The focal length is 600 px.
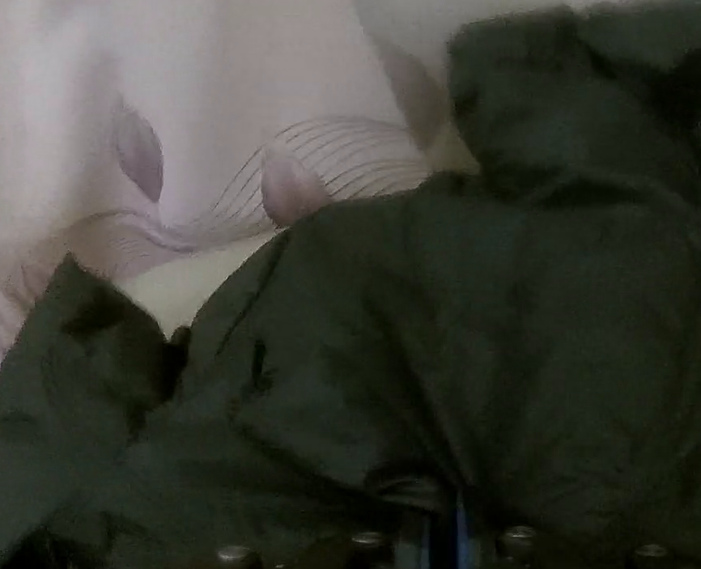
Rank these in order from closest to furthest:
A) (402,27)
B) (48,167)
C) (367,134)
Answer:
(402,27)
(367,134)
(48,167)

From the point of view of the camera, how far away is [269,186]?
0.45 m

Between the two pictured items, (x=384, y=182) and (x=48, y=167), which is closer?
(x=384, y=182)

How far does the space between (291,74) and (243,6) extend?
0.192ft

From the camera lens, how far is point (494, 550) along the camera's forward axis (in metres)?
0.09

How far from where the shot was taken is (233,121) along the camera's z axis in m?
0.42

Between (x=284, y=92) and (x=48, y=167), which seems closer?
(x=284, y=92)

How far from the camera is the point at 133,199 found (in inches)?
19.96

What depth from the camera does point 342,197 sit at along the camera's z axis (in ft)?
1.41

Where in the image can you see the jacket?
(611, 326)

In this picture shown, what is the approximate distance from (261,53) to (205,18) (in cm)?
5.1

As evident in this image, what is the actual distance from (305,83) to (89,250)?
0.29 m

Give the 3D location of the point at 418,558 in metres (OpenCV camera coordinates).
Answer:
(0.011, 0.046, 0.093)

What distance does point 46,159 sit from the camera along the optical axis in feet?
1.59

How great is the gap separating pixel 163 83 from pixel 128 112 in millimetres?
47

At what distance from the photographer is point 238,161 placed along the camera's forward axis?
0.45 m

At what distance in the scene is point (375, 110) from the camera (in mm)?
374

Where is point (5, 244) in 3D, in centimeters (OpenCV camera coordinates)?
(-35.0, -5.3, 53.7)
